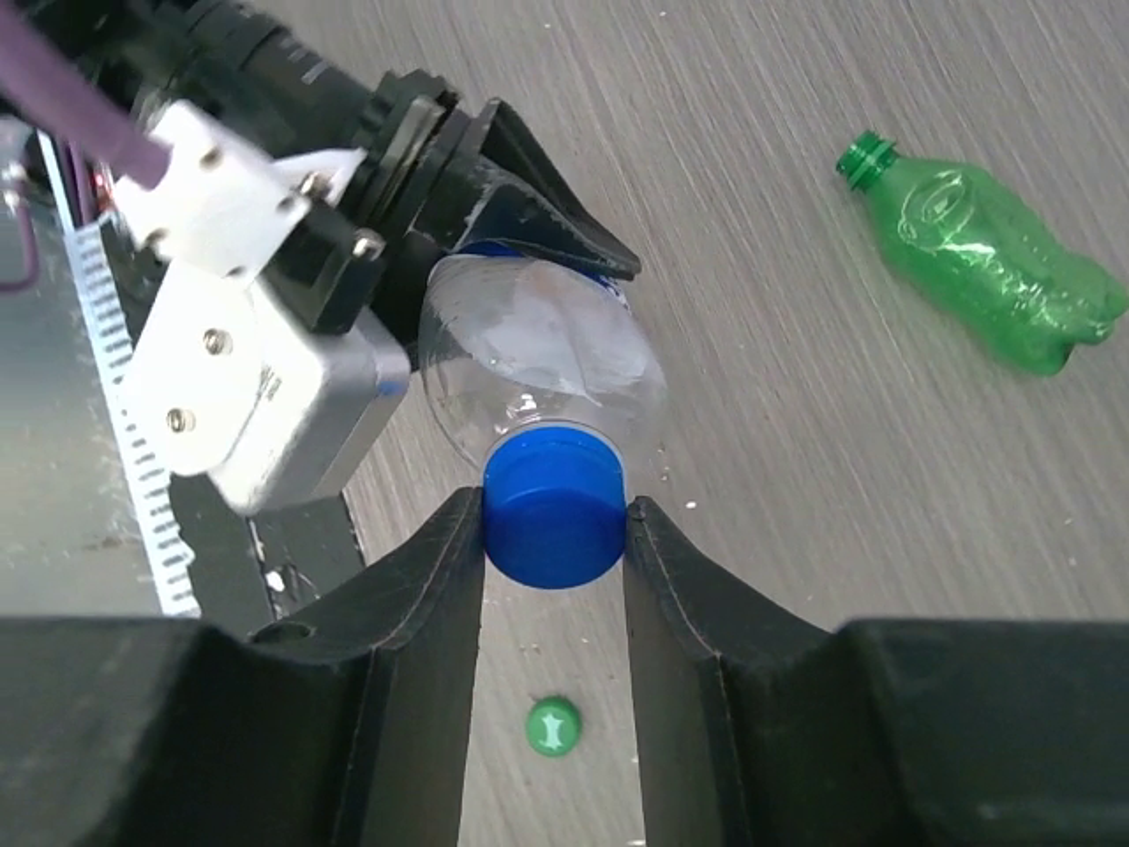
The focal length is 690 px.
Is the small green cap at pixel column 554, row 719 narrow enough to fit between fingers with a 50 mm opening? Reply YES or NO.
YES
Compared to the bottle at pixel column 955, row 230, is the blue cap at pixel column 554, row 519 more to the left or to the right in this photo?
left
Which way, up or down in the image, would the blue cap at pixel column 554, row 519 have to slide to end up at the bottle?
up
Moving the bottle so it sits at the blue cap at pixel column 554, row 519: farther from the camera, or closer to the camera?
closer
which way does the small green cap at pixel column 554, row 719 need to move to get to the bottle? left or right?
right
